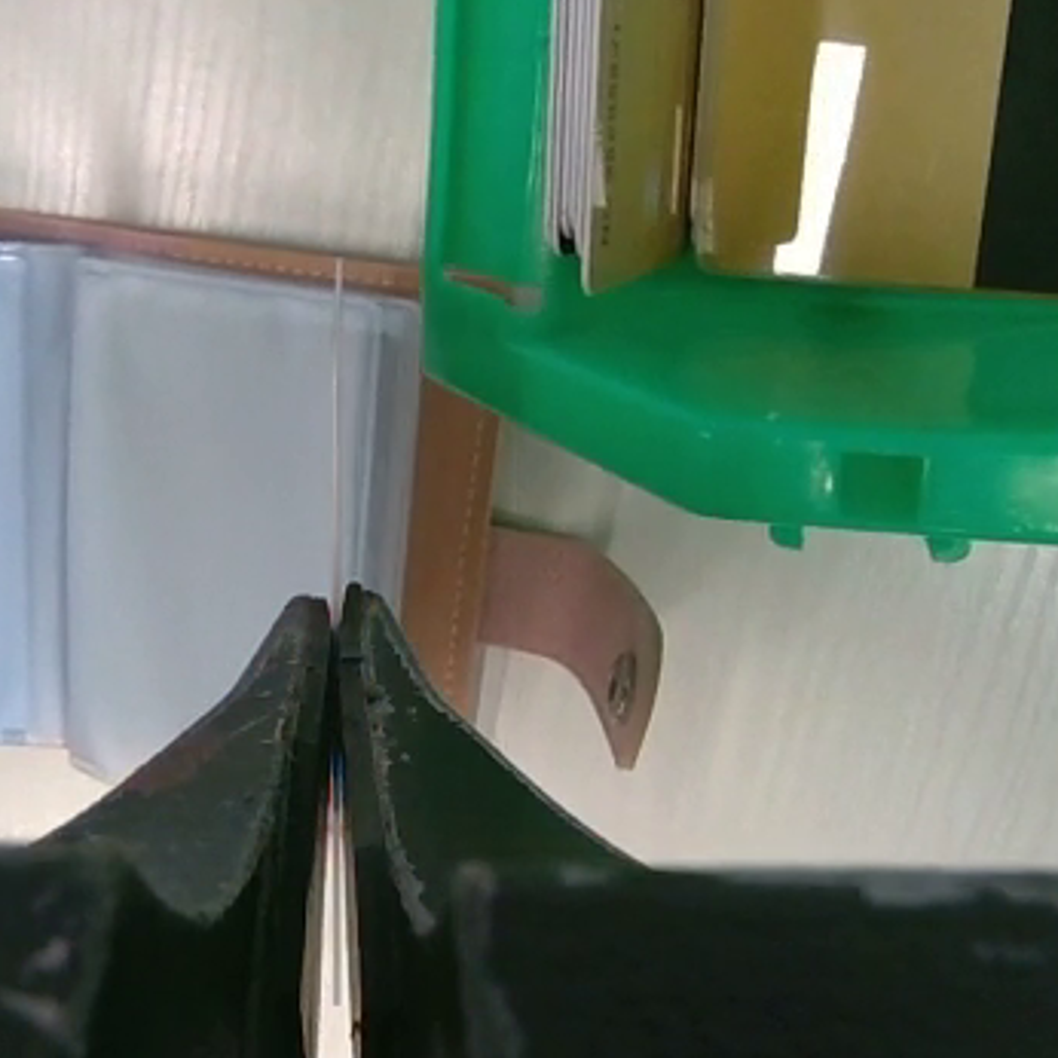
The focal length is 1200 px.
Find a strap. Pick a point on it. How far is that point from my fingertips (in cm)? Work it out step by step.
Where the fingertips would meet: at (339, 619), depth ≈ 14.9 cm
Strap: at (570, 628), depth ≈ 19.9 cm
Ahead = object depth − fingertip depth = 19.9 − 14.9 = 5.0 cm
Right of the fingertips ≈ 3.7 cm
Down from the fingertips ≈ 0.8 cm
Distance = √(ahead² + right² + down²) = √(5.0² + 3.7² + 0.8²) = 6.3 cm
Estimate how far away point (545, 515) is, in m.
0.199
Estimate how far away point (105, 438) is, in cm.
20.9
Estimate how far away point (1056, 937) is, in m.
0.033
